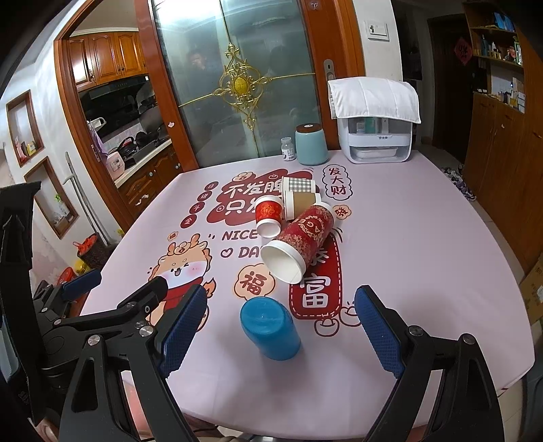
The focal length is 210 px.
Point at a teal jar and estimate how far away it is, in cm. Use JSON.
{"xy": [312, 149], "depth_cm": 67.8}
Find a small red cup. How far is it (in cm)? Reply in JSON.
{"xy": [268, 209], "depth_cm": 46.4}
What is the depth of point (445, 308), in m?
0.267
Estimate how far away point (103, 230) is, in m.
1.266
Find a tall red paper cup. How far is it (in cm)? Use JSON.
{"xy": [287, 247], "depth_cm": 33.3}
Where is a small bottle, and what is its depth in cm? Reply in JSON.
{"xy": [287, 148], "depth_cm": 75.6}
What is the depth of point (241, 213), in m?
0.577
